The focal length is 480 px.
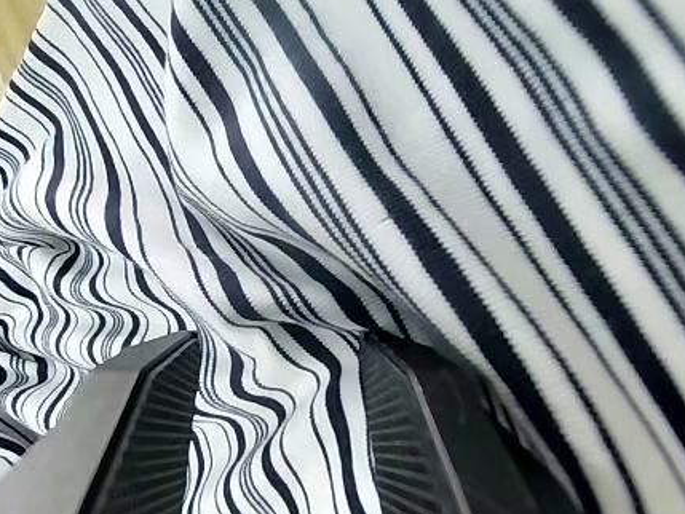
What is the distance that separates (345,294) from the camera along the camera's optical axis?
95 mm

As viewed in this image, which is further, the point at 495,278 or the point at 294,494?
the point at 294,494

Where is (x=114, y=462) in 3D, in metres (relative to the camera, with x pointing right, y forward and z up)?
(-0.028, 0.055, -0.025)

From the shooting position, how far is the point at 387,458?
0.08m

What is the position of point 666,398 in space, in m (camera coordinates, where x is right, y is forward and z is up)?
(0.043, 0.067, -0.019)

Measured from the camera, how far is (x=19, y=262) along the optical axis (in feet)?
0.57

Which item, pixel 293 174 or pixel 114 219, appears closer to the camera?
pixel 293 174

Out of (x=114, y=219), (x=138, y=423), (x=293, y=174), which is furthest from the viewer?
(x=114, y=219)

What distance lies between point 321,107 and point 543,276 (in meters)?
0.04

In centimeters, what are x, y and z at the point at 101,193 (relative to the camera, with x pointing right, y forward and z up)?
(-6.6, 13.0, 1.7)

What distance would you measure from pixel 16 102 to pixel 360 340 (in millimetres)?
141

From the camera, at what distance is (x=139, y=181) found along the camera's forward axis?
0.12 m

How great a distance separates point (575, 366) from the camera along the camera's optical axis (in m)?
0.07

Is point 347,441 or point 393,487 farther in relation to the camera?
point 347,441

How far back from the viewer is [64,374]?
17.1 centimetres

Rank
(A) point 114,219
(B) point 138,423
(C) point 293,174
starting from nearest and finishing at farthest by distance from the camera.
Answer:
(B) point 138,423 → (C) point 293,174 → (A) point 114,219

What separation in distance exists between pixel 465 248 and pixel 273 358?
2.24 inches

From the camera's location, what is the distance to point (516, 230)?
0.07 meters

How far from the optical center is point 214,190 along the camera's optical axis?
0.09 metres

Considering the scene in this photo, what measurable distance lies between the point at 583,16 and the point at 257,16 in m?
0.05

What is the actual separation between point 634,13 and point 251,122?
0.185ft

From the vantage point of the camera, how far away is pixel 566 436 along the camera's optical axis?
0.233ft
